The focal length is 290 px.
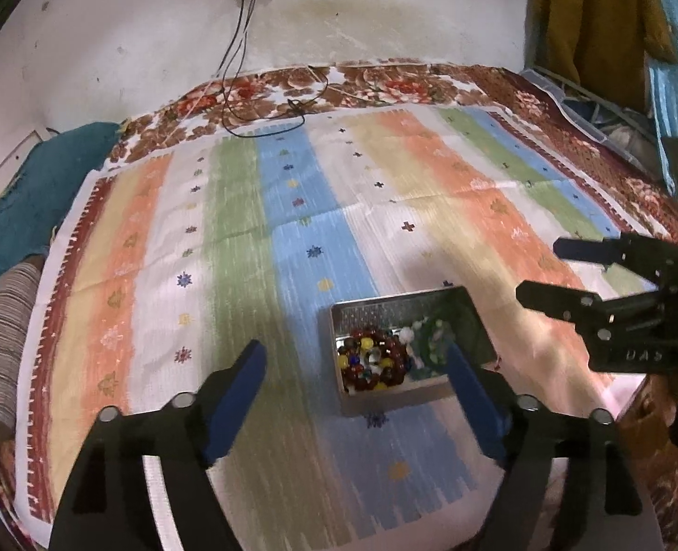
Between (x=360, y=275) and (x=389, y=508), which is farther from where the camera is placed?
(x=360, y=275)

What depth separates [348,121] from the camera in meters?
0.665

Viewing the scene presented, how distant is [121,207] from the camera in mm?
492

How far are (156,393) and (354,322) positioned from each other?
0.802 ft

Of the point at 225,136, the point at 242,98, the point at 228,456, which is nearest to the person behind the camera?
the point at 228,456

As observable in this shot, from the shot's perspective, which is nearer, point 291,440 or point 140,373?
point 291,440

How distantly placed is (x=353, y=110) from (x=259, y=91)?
0.346 m

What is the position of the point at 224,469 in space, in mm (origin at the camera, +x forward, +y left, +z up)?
(216, 113, -187)

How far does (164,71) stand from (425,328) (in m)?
1.085

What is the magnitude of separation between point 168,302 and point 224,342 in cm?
11.2

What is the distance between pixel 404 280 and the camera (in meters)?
0.359

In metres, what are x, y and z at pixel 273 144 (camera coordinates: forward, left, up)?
(0.593, 0.151, 0.295)

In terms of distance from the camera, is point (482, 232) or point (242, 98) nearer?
point (482, 232)

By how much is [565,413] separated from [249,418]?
0.339 metres

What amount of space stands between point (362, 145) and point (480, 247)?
345 millimetres

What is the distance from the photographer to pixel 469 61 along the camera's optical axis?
88.4 centimetres

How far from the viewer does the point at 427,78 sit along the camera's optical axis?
32.21 inches

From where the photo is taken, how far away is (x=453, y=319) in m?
0.289

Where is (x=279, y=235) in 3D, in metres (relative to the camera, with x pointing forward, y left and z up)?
(0.416, 0.088, 0.058)

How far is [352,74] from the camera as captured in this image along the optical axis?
789 millimetres

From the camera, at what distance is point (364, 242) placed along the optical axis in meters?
0.401

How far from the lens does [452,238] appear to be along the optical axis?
0.400m

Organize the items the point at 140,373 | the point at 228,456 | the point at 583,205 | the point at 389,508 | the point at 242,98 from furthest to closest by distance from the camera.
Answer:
the point at 242,98 > the point at 583,205 > the point at 140,373 > the point at 228,456 > the point at 389,508
